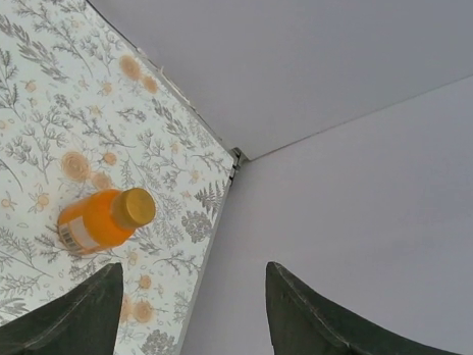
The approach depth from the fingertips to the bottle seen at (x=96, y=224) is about 182 millimetres.
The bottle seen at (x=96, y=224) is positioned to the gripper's left.
